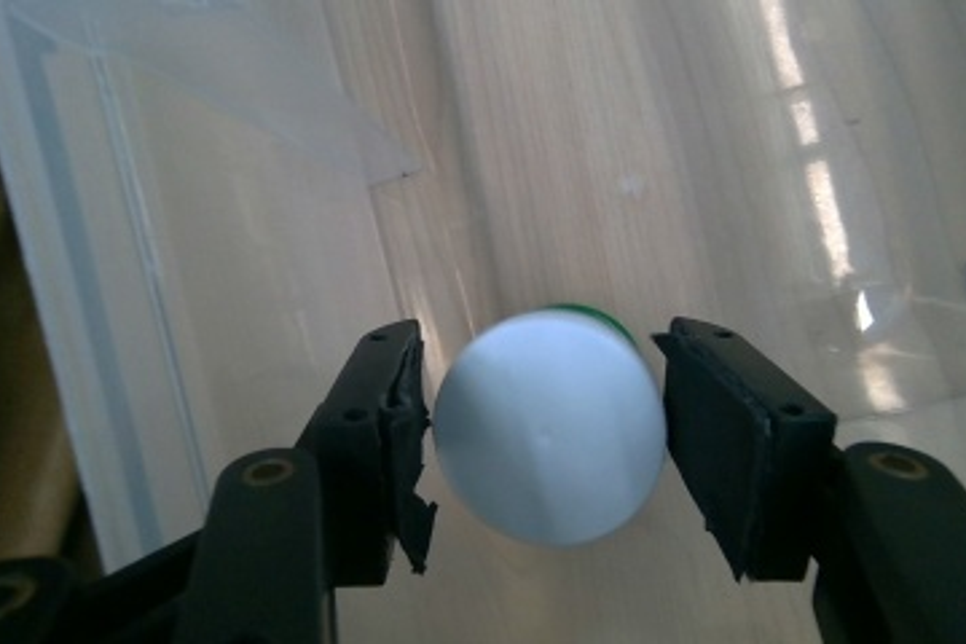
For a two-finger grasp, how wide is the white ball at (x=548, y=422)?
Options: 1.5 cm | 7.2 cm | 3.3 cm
3.3 cm
